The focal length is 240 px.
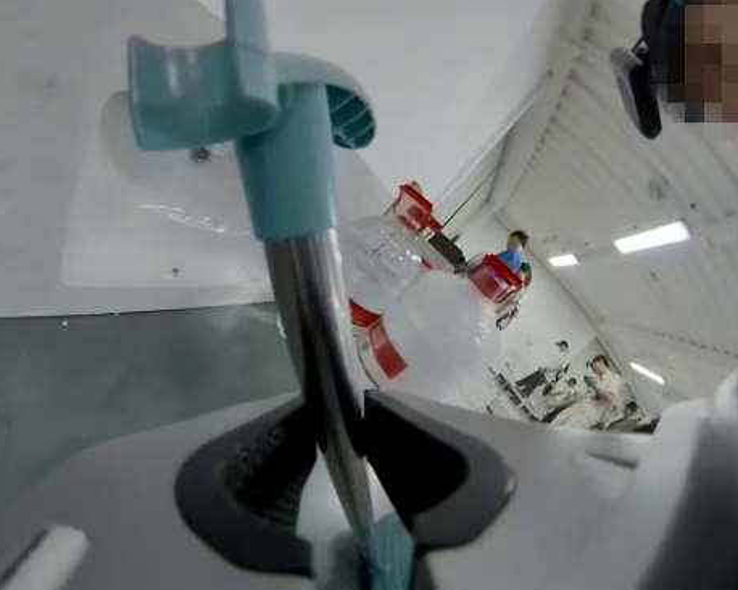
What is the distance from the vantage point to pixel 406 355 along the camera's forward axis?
54.6cm

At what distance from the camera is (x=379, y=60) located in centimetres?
49.3

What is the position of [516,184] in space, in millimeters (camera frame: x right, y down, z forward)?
(2724, -1927, 3899)

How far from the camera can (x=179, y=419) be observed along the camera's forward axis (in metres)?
0.325

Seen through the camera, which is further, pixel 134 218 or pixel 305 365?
pixel 134 218

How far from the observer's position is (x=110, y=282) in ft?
0.929

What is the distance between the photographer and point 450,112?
0.940 meters

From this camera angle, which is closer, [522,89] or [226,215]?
[226,215]

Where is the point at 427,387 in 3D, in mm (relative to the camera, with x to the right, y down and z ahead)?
(138, 214, 550)

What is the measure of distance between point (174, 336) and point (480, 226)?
5749mm

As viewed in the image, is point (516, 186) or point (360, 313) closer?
point (360, 313)

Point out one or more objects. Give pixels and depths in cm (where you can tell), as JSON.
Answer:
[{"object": "grip", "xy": [239, 84]}, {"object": "pole", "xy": [305, 300], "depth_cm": 6.6}]

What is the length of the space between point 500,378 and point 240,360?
19.058ft

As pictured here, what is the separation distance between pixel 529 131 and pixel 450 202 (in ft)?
4.267

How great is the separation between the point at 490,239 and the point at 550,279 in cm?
161.2

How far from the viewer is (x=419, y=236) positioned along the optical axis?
626mm

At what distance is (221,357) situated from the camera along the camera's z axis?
480 millimetres

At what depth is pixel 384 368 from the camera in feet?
1.856
